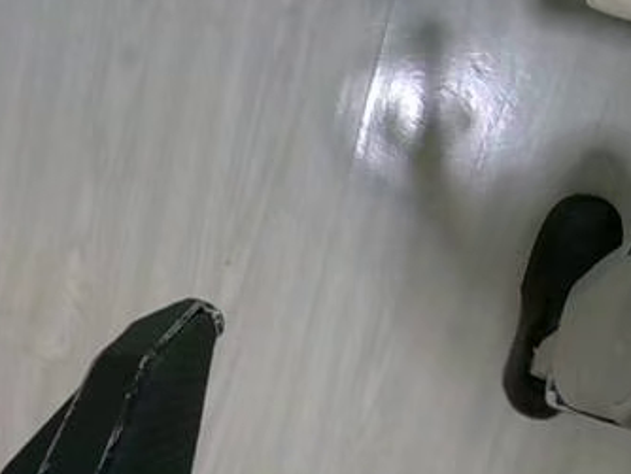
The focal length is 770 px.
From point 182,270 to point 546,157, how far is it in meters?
0.323

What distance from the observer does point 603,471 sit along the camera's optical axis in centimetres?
67.3

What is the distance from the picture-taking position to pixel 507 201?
0.630 m

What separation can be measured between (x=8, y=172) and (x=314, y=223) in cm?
25.4

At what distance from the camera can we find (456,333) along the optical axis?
2.173 ft

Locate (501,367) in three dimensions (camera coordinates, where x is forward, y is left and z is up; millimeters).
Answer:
(662, -164, -115)

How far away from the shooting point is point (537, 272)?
626 millimetres

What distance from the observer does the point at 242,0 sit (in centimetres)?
61.8

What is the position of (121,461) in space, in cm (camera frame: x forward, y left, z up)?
(7.8, 1.9, -2.2)

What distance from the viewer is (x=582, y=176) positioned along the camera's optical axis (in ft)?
2.017

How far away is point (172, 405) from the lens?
0.304 feet

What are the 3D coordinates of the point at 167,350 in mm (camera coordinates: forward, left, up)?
(92, 17, -13)

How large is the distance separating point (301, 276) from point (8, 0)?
319 millimetres

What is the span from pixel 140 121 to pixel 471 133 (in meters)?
0.271

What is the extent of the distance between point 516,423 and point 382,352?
5.34 inches

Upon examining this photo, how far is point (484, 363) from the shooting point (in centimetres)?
66.1

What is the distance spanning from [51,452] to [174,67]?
1.926ft

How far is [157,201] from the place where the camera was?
660mm
